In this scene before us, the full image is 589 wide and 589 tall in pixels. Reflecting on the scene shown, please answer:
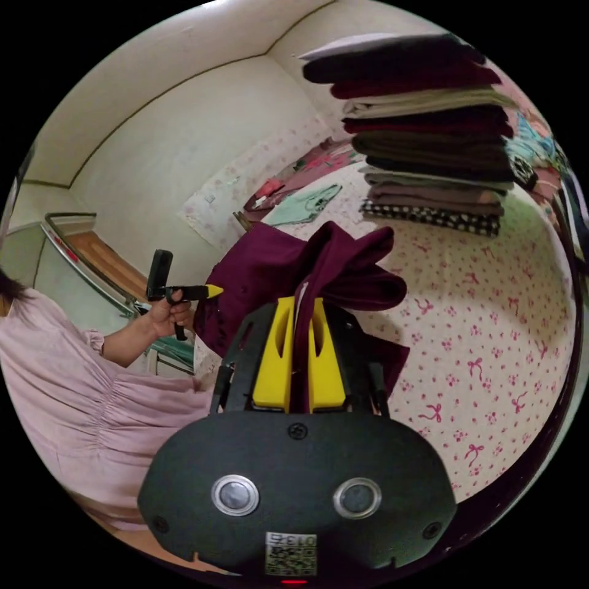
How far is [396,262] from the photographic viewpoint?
11.41 inches

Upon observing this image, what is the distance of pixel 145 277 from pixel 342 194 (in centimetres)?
208.6

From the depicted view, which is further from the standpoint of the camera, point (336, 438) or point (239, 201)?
point (239, 201)

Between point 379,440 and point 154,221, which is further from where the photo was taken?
point 154,221

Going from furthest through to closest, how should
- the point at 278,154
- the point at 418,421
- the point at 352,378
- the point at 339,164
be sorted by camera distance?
the point at 278,154, the point at 339,164, the point at 418,421, the point at 352,378

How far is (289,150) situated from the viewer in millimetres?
1792

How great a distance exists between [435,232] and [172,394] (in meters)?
0.666

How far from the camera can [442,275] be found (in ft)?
0.725

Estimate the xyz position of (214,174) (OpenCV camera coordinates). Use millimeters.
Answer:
(-911, -1390, 1501)

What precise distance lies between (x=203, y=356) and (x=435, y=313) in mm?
590

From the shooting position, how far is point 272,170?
1813 mm

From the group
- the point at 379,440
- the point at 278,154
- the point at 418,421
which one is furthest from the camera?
the point at 278,154

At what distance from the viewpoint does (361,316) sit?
10.58 inches

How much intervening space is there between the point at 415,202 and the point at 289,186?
148.5 cm

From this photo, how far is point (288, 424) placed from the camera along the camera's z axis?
0.046m

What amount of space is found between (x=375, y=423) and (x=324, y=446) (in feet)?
0.061

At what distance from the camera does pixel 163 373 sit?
0.637 m

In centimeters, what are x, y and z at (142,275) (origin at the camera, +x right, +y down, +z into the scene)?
(-168.4, -25.5, 143.2)

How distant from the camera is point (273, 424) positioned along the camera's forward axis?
4.6 centimetres

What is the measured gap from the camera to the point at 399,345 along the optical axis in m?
0.209

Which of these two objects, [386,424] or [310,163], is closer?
[386,424]

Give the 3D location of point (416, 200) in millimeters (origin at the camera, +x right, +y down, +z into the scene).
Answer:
(253, -206, 272)

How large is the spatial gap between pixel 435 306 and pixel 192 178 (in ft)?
7.301
